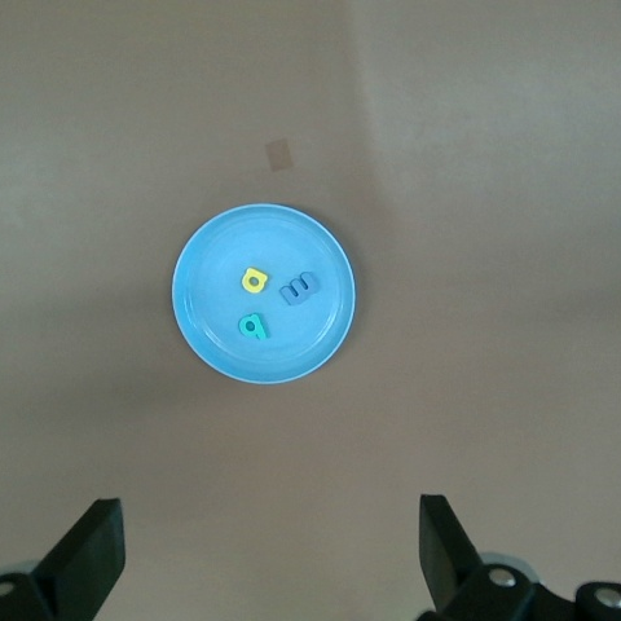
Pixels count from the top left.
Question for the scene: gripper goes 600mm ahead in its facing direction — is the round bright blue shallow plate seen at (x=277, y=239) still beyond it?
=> Nope.
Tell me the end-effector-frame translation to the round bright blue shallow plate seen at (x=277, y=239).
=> 21mm left / 111mm up / 395mm forward.
